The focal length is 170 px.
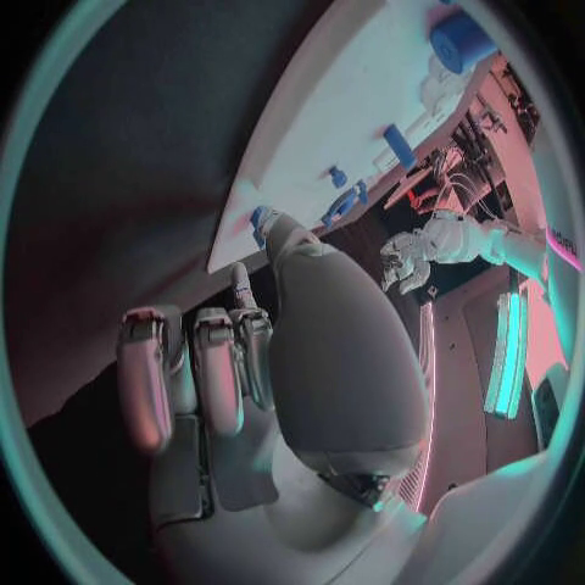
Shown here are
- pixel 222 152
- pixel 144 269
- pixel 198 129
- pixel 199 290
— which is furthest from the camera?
pixel 199 290

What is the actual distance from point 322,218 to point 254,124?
25.2 cm

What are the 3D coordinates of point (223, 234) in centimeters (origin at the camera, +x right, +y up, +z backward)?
(-5.6, 4.0, -13.5)

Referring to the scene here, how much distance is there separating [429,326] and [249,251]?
2.782m

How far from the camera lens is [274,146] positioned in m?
0.077

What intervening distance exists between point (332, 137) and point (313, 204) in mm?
125

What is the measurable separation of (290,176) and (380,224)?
8.341 feet

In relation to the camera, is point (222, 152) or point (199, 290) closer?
point (222, 152)

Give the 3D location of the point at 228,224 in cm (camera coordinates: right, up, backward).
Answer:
(-4.9, 4.5, -12.8)

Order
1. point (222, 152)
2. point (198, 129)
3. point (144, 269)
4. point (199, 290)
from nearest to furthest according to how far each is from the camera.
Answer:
point (198, 129) → point (222, 152) → point (144, 269) → point (199, 290)

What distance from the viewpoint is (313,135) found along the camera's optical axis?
0.083 m

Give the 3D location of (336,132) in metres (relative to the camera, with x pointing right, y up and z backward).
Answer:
(0.033, 0.087, -0.089)

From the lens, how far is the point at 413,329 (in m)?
1.764

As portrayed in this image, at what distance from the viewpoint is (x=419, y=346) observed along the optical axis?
175.4cm

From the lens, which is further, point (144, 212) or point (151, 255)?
point (151, 255)

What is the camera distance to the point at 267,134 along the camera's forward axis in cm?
7.3

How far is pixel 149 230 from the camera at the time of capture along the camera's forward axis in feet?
0.254

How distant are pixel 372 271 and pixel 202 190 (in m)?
1.632

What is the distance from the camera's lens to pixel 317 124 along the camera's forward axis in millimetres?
75

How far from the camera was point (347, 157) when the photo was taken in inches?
5.37

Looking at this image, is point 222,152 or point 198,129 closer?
point 198,129

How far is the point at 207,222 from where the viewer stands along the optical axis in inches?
4.56

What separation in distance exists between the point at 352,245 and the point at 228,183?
1.467m
